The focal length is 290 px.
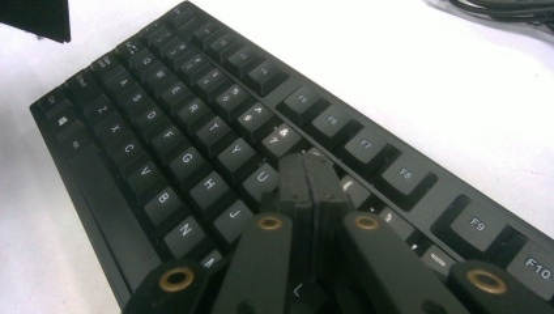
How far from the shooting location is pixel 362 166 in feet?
0.377

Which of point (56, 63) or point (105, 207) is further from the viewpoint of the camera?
point (56, 63)

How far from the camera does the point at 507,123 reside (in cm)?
13.8

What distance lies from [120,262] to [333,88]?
13.8 centimetres

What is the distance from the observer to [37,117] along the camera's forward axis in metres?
0.173

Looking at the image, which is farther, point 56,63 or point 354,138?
point 56,63

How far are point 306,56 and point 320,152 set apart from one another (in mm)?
88

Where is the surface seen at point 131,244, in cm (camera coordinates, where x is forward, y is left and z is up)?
(11.8, 6.0, -3.6)

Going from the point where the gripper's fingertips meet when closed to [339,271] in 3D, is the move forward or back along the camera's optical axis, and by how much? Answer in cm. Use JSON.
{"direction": "back", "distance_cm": 3.9}

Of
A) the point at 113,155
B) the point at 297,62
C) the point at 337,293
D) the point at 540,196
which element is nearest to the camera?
the point at 337,293

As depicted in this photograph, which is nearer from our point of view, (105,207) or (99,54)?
(105,207)

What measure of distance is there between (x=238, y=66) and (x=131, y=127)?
2.65 inches

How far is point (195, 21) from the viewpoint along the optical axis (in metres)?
0.190

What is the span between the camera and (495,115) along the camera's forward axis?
141 millimetres

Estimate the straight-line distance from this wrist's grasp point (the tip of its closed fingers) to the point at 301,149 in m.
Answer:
0.016

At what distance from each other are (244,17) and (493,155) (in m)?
0.184

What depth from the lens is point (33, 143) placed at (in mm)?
183

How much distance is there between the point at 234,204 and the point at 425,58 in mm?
140

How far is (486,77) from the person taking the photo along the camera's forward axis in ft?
0.502

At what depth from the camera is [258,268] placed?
5.5 centimetres

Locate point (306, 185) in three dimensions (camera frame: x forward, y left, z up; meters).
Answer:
(0.083, -0.009, -0.008)

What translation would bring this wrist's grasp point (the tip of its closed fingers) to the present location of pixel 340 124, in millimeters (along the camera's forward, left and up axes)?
(12, -19, 21)

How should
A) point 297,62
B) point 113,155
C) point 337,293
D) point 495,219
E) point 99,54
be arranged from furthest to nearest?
1. point 99,54
2. point 297,62
3. point 113,155
4. point 495,219
5. point 337,293

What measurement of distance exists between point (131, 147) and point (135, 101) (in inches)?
1.22

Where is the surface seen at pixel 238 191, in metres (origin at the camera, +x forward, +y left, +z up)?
(0.122, 0.016, -0.015)

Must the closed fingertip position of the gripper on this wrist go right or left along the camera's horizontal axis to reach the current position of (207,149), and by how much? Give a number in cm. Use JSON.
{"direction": "left", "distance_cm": 4.1}

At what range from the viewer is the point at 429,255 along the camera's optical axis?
9.4 centimetres
